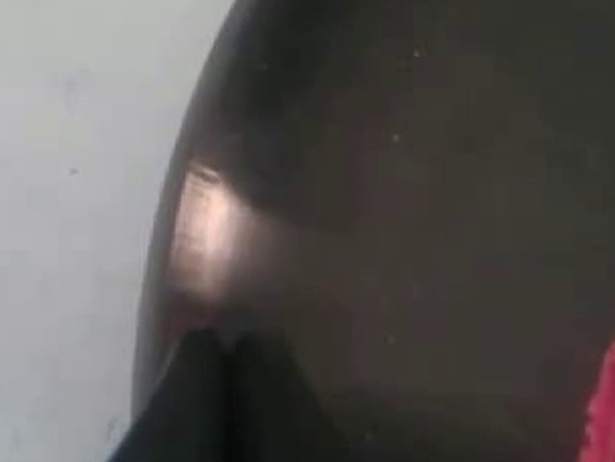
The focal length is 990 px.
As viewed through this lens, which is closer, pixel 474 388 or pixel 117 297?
pixel 474 388

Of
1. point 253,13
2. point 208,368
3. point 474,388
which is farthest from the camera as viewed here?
point 253,13

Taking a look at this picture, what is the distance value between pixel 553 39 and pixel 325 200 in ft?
0.134

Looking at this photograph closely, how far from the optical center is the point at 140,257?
0.161 metres

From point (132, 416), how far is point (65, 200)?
0.039m

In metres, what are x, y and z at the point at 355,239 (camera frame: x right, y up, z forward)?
(0.007, -0.001, 0.147)

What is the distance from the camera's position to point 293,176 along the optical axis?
15.1 centimetres

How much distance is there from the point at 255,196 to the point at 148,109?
0.099 ft

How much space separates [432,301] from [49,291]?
0.209 feet

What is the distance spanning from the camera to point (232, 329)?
0.147 m

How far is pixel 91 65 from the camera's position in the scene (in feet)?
0.568

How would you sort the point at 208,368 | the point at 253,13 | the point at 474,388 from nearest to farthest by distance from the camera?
the point at 208,368 < the point at 474,388 < the point at 253,13

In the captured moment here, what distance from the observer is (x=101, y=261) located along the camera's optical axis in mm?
163

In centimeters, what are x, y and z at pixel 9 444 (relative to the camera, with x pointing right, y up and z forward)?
(-4.7, -3.4, 15.7)

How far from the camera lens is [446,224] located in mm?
145

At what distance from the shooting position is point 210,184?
0.503ft

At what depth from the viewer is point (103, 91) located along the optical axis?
6.75 inches

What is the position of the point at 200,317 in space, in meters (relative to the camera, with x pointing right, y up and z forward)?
(-0.016, -0.013, 0.148)

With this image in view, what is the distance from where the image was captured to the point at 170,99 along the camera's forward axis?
16.8cm

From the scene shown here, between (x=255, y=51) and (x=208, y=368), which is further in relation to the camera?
(x=255, y=51)

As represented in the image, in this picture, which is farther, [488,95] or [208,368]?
[488,95]

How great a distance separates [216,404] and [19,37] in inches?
4.18
